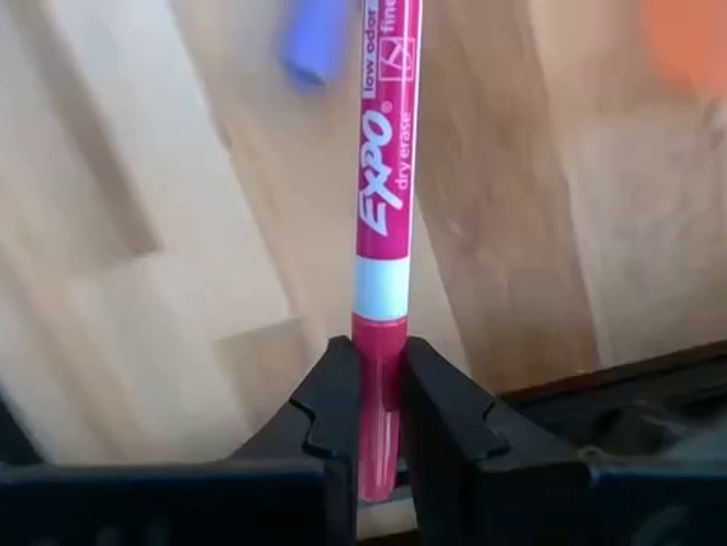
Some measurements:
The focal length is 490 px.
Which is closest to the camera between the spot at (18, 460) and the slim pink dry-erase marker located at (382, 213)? the slim pink dry-erase marker located at (382, 213)
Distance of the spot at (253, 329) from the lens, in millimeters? 177 millimeters
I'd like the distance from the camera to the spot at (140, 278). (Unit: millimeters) 172 millimeters
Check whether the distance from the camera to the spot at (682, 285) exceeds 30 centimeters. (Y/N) N
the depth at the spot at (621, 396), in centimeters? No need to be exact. 17 centimeters
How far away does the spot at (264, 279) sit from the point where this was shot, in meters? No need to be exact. 0.17 meters
